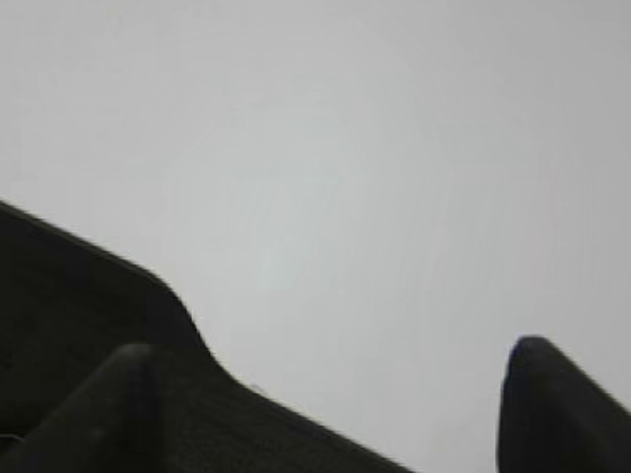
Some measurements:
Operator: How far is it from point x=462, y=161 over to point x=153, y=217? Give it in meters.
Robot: about 0.131 m
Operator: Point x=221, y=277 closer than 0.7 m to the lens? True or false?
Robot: true
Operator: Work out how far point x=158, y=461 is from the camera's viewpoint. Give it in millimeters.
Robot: about 117 mm
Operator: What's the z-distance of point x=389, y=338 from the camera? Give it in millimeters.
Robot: about 324 mm
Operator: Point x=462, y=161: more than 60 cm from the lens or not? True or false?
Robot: false
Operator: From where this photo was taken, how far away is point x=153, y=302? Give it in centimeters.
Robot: about 111.8 cm
